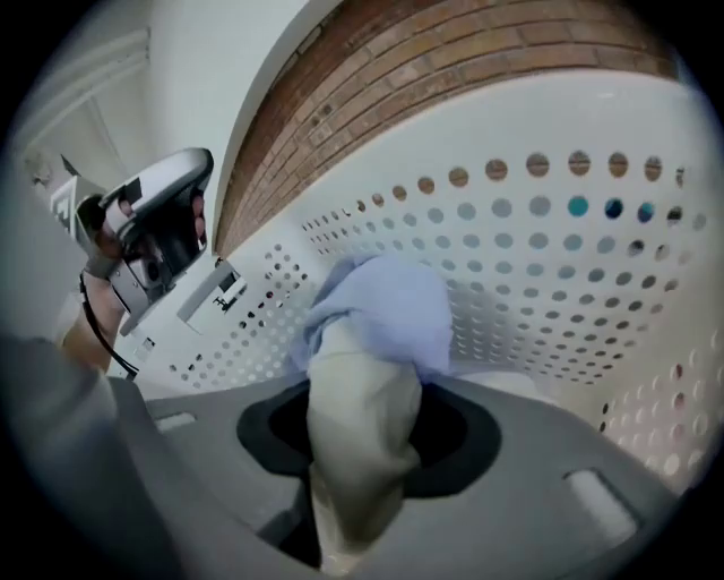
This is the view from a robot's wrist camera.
The distance between the camera and the surface at <333, 160> comes out to 56.9 cm.
Measured from the camera, the surface at <290, 179> is 73.7 cm away.
Of the surface at <497, 198> and the surface at <256, 178>, the one sitting further away is the surface at <256, 178>.
In terms of distance to the camera, between the surface at <264, 201> and the surface at <273, 138> the larger belongs to the surface at <264, 201>.
